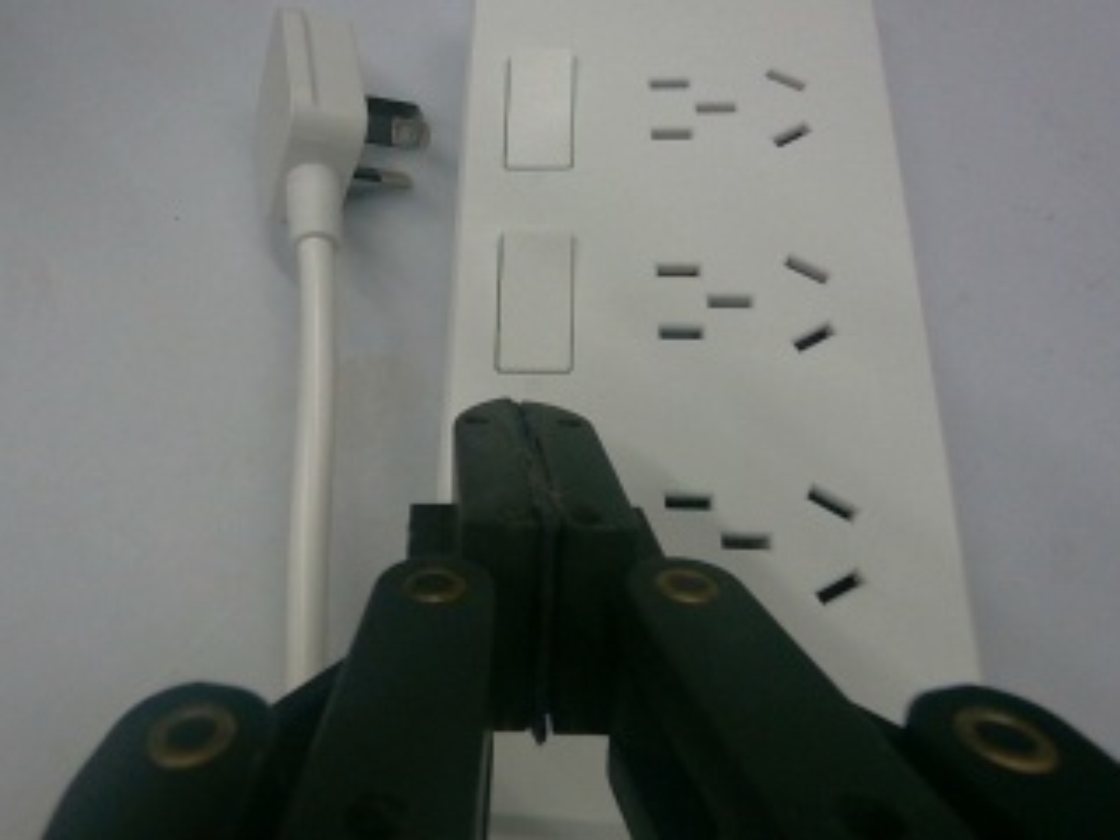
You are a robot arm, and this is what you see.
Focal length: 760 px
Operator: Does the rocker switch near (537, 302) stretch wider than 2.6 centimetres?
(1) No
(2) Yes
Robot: (1)
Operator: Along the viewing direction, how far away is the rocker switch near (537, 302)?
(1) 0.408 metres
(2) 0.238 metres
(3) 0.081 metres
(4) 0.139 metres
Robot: (4)
